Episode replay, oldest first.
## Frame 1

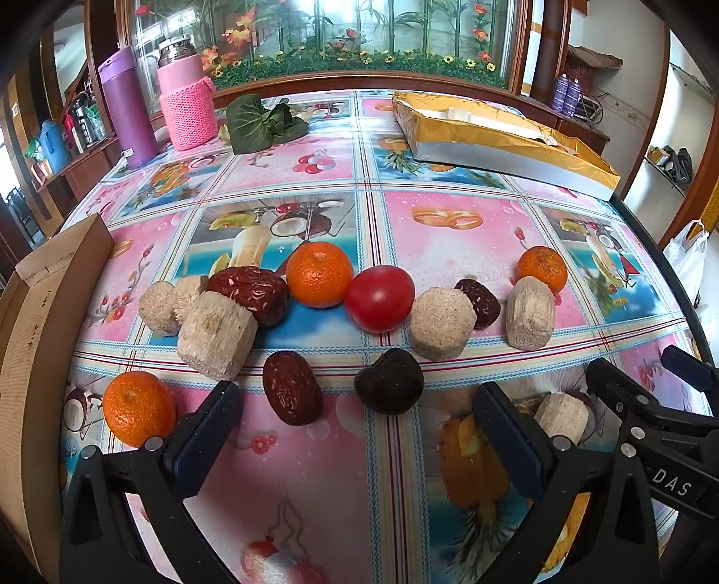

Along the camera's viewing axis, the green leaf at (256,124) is 10.1 in out.
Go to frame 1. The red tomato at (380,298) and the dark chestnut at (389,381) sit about 1.4 in from each other.
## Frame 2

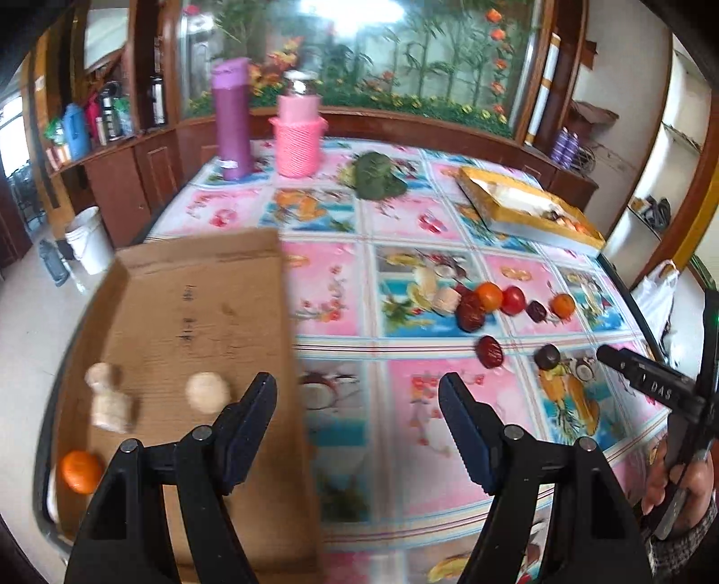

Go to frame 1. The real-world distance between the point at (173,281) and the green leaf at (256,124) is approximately 8.7 in.
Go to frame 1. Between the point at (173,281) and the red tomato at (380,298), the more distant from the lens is the point at (173,281).
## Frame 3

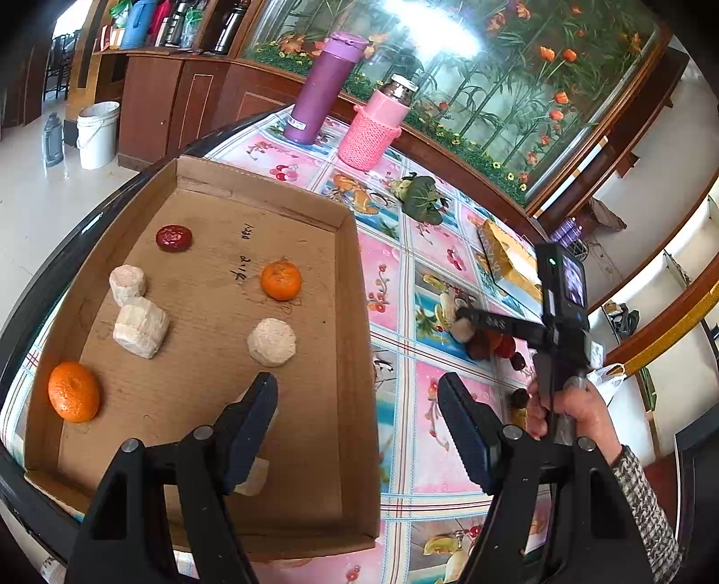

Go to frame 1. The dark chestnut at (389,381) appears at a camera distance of 3.8 in.
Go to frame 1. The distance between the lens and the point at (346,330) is 5.2 in.
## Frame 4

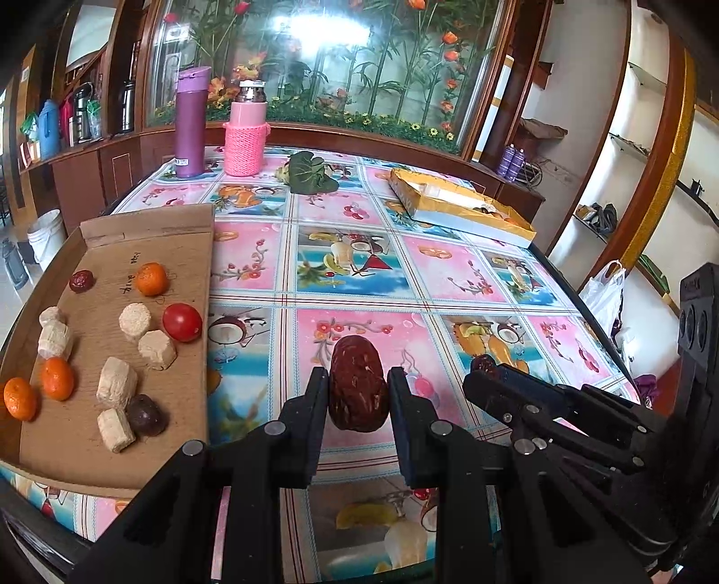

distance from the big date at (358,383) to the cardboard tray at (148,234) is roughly 12.7 in
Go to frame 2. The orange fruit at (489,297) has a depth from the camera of 10.0 in.
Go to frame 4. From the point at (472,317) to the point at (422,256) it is 4.4 in.
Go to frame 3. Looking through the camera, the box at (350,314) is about 8.7 in away.
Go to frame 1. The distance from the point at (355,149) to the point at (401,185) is 3.5 in.
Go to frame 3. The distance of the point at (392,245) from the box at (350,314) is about 6.3 in.
